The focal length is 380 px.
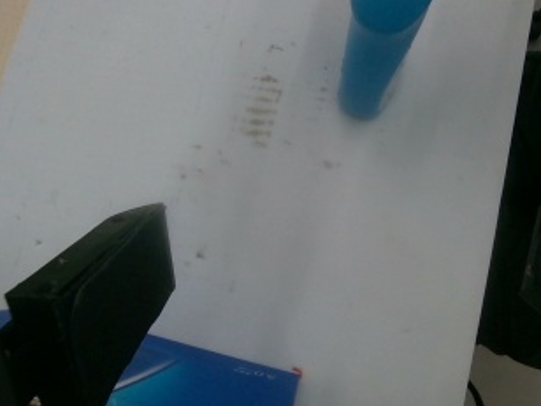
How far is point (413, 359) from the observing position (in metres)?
0.321

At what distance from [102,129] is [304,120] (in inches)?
7.78

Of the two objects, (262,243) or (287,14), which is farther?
(287,14)

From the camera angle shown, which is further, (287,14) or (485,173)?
(287,14)

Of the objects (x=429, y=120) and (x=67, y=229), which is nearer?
(x=429, y=120)

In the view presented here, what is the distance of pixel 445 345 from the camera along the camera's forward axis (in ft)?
1.049

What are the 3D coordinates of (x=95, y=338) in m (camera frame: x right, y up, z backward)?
(-0.030, -0.024, -0.070)

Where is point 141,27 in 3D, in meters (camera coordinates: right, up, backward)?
(-0.130, 0.179, -0.403)

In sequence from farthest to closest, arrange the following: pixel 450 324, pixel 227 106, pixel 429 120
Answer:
pixel 227 106 > pixel 429 120 > pixel 450 324

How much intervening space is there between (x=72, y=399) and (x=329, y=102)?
1.110ft

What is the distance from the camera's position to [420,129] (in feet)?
1.150

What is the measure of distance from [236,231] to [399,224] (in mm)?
151

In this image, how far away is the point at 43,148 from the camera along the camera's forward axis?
0.395 meters

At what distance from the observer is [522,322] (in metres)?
0.432

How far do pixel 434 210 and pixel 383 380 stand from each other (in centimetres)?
15.8

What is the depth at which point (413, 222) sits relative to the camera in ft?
1.111

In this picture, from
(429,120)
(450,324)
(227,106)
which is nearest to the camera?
(450,324)

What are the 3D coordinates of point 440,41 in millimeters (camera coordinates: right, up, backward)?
(167, 160, -361)

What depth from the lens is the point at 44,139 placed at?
15.62 inches

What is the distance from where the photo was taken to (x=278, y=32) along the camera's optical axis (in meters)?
0.384

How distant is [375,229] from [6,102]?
38.5cm

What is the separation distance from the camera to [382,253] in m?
0.338

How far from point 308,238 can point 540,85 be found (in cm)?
36.0
